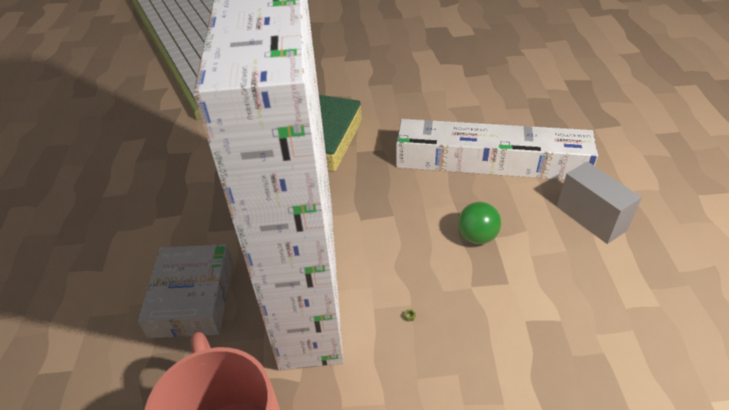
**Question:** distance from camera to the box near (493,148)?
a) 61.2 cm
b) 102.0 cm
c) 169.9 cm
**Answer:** a) 61.2 cm

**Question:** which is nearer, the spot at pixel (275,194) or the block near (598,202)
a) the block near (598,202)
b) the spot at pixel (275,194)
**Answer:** b) the spot at pixel (275,194)

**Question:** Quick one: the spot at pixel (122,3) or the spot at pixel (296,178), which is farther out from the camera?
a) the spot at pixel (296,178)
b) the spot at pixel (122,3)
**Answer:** b) the spot at pixel (122,3)

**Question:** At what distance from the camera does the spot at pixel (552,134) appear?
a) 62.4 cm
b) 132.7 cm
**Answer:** a) 62.4 cm

